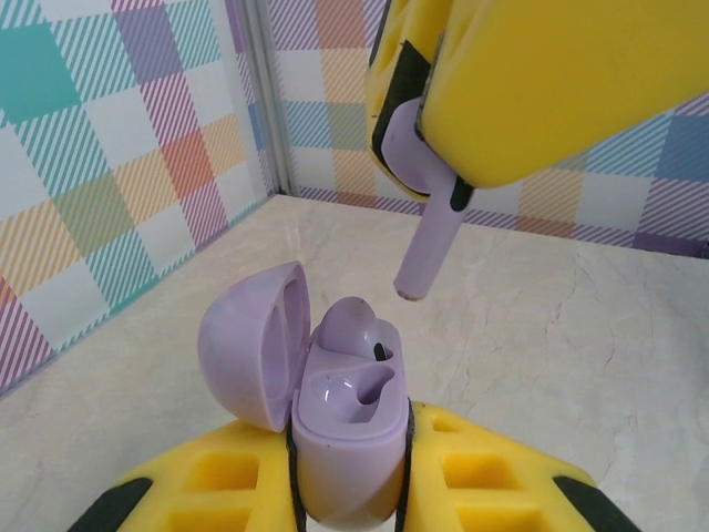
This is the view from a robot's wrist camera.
pixel (83,123) observed depth: 547 millimeters
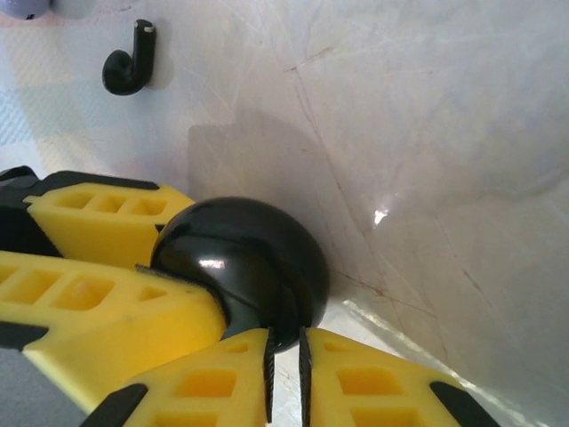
pixel (284,294) observed depth: 86 millimeters
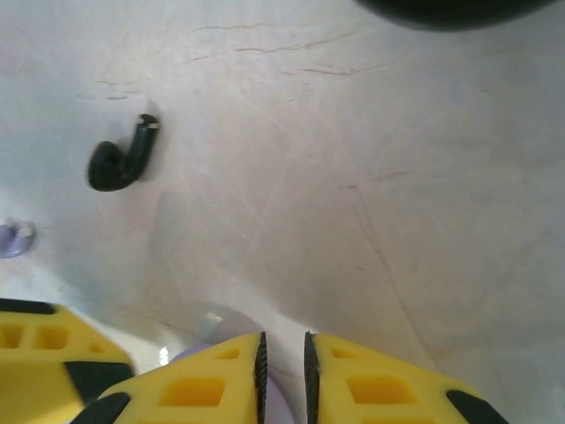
pixel (525,307) observed depth: 70 millimeters
